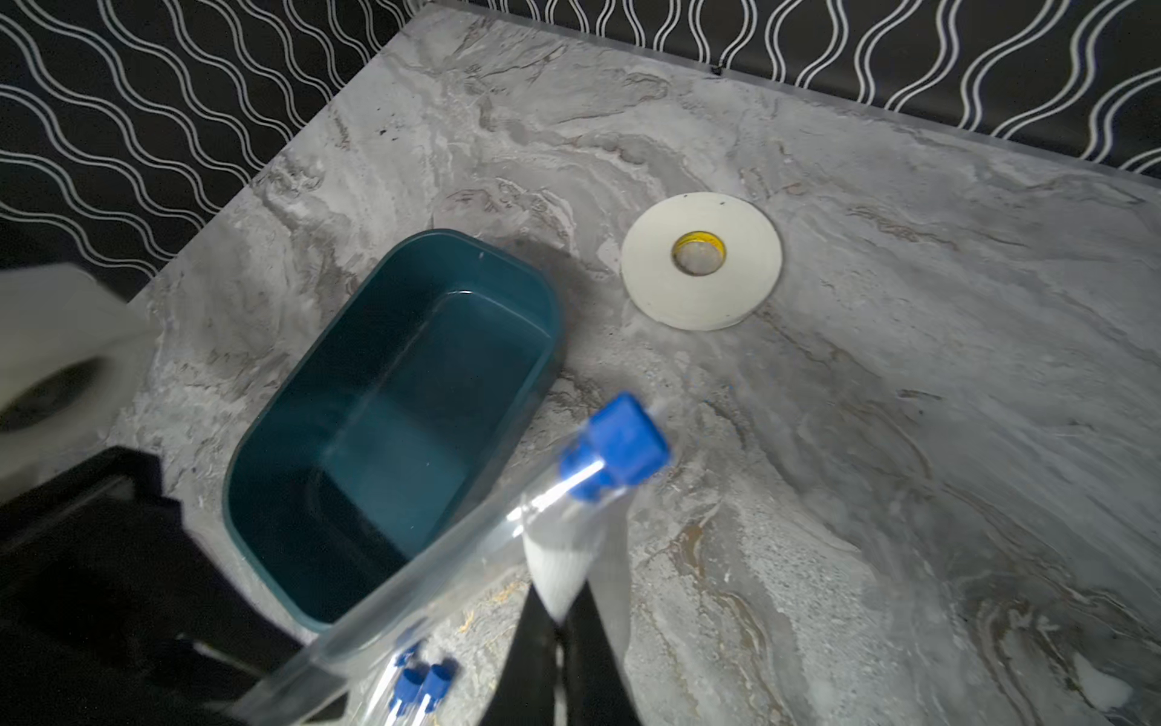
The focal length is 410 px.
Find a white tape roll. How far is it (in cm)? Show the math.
Pixel: (699, 230)
Edge pixels: (621, 261), (781, 261)
Span in pixels = 781 - 621 = 160 px
Actual span: about 12.2 cm
Depth = focal length * actual span / span in pixels = 410 * 12.2 / 160 = 31.3 cm
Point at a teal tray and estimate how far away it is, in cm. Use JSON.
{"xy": [377, 447], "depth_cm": 33.0}
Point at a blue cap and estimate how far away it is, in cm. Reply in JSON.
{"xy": [437, 682], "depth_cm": 25.2}
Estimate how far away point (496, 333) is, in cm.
34.6
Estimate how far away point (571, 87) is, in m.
0.450
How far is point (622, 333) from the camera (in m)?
0.327
